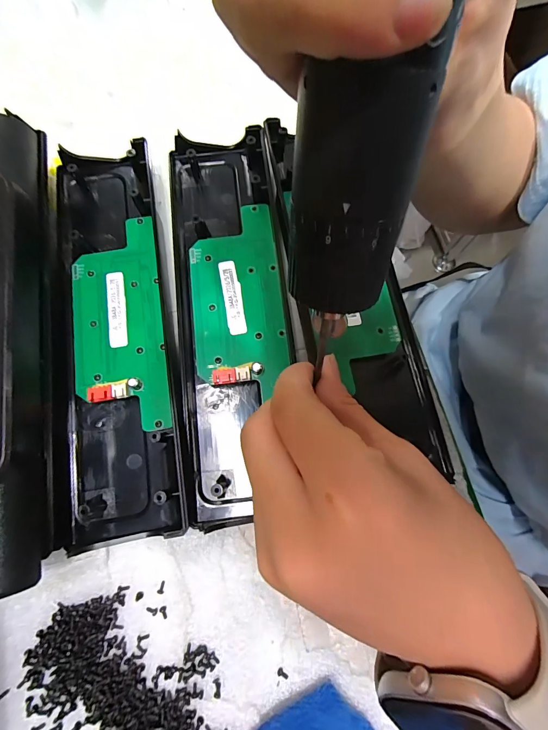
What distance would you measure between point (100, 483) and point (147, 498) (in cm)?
2.7

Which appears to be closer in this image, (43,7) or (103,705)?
(103,705)

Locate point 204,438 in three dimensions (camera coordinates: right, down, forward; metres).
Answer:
(-0.040, 0.042, 0.196)

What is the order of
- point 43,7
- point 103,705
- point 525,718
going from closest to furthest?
point 525,718
point 103,705
point 43,7

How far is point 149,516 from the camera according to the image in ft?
0.604

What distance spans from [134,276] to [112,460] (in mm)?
112

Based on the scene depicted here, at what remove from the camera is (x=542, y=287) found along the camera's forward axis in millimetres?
190

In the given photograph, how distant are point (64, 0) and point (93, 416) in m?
0.350

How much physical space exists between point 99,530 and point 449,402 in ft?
0.934

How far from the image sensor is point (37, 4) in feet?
0.914

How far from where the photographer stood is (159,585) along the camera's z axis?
0.589 ft

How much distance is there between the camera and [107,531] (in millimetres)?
181

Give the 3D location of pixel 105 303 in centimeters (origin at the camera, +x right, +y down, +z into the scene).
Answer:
(-10.3, -3.8, 20.8)

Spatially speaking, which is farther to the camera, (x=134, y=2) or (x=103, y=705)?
(x=134, y=2)

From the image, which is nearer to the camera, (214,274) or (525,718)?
(525,718)

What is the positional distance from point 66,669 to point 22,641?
0.026 m

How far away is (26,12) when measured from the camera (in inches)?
10.90

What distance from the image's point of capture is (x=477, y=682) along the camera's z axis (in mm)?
99

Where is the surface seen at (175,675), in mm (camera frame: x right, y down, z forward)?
(-50, 156, 171)

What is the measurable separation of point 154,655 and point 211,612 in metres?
0.034

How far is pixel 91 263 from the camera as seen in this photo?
8.41 inches

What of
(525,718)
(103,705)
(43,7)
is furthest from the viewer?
(43,7)

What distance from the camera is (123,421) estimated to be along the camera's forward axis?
0.199 metres
